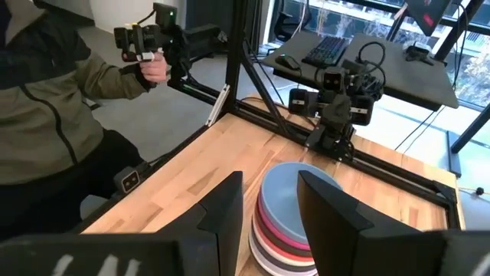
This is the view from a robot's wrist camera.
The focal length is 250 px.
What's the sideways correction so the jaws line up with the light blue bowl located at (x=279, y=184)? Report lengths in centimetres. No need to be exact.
4 cm right
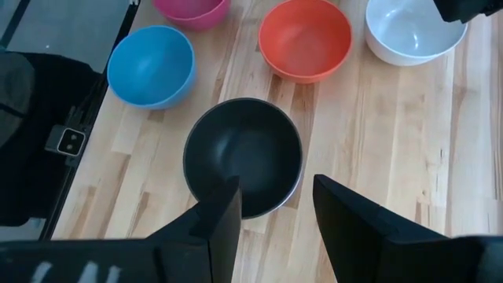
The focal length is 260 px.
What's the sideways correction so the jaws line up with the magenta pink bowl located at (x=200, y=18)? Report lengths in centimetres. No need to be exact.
11 cm left
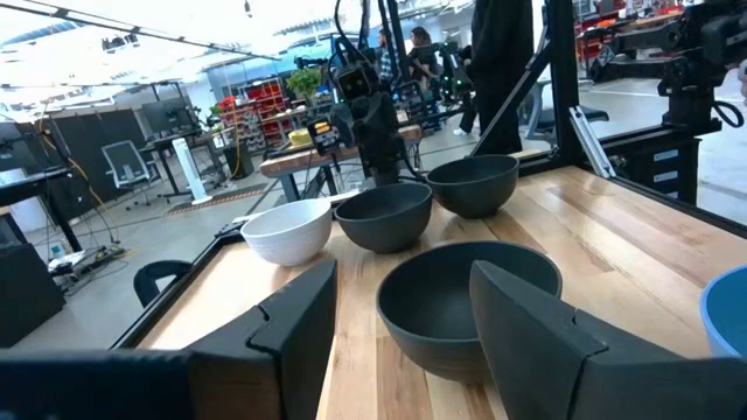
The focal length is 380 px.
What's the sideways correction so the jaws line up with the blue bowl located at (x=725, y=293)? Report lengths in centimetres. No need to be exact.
22 cm right
